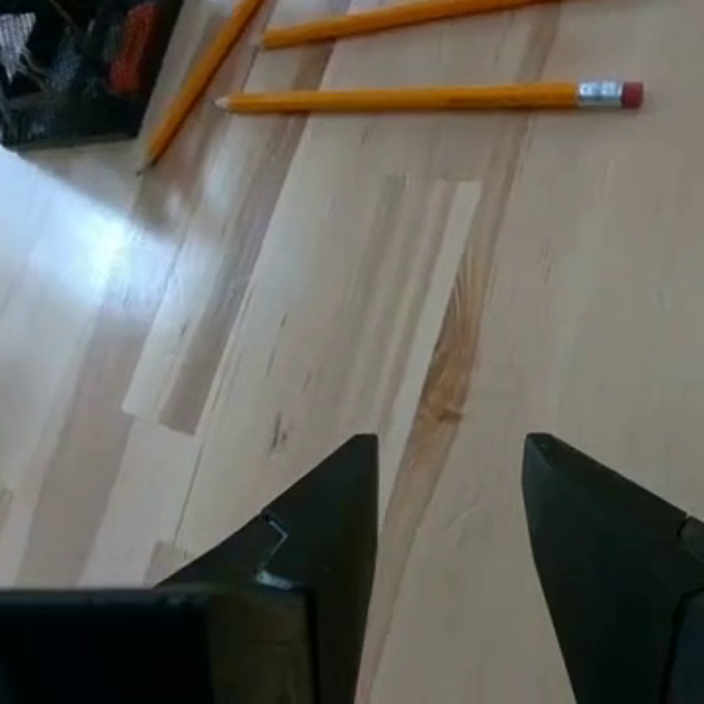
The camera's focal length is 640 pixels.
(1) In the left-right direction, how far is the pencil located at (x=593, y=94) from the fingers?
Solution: right by 5 cm
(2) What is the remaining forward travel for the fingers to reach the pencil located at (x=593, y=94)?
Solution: 13 cm
